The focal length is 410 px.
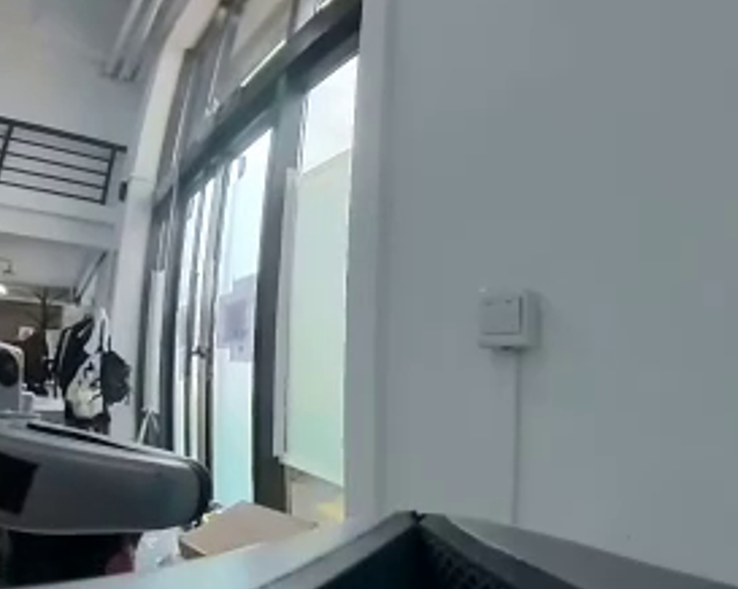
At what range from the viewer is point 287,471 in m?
1.66

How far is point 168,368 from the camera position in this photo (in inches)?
117.37

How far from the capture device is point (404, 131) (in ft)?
2.65

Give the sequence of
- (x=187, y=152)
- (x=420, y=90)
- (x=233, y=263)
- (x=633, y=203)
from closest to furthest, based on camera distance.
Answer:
(x=633, y=203) < (x=420, y=90) < (x=233, y=263) < (x=187, y=152)

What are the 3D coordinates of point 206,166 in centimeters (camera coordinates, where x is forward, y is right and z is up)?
(284.8, -117.7, 92.3)

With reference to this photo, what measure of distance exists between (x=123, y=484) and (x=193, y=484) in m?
0.02

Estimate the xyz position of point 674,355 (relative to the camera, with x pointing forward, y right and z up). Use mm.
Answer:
(399, 358, -70)

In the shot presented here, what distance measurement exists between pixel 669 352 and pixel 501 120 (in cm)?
45.0

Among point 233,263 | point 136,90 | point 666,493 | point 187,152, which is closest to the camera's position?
point 666,493

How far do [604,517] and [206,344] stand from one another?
2.31 meters

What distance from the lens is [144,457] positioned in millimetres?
129

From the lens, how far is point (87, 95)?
4507 mm

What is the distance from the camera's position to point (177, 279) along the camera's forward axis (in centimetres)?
307.3

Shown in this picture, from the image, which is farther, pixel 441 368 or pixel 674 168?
pixel 441 368

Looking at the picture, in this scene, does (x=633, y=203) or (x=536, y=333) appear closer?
(x=633, y=203)

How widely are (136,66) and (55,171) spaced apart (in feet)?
5.69

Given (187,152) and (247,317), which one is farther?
(187,152)

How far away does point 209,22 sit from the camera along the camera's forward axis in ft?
12.97

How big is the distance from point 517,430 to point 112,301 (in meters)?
4.28

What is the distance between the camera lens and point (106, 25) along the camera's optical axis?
170.52 inches

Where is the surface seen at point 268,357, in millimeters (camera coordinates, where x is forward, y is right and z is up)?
(1735, -432, -269)

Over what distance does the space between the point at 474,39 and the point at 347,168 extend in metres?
0.90

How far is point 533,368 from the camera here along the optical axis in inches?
21.32
